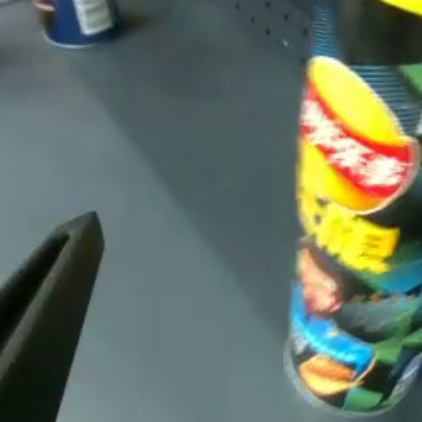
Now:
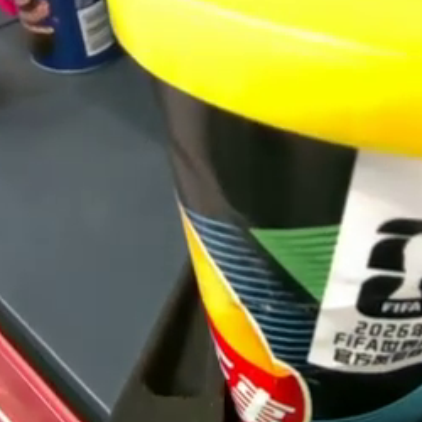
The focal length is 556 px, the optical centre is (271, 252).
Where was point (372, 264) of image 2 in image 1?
moved
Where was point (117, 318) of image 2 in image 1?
[8, 262]
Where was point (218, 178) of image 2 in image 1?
on the gripper
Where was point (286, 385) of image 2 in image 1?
on the gripper
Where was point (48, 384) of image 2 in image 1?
out of view
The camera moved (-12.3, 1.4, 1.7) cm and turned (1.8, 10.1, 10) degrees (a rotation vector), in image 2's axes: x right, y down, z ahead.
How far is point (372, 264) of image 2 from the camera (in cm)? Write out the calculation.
In image 1: it moved, so can't triangulate
Depth: about 5.3 cm
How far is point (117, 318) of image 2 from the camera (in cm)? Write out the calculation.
In image 1: (8, 262)
Lens distortion: small
Without the rotation = (8, 262) rotated by (-1.8, -10.1, -10) degrees = (-116, 341)
Shift in x = -116 - 117 = -233 px
Pixels from centre = -116 - 271 = -387 px
Depth = (focal length * move right - pixels from centre * move ahead) / shift = (556 * (-12.3) - (-387) * 1.7) / (-233) = (-6838.8 - (-657.9)) / (-233) = -6180.9 / (-233) = 26.5 cm
